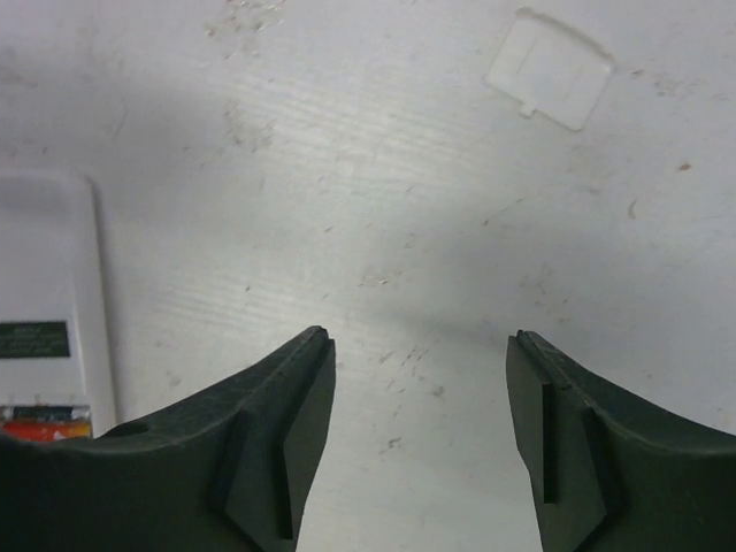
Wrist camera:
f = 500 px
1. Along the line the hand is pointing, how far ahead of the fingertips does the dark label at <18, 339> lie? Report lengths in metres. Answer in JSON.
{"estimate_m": 0.036}
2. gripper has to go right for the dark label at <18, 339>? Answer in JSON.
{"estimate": false}
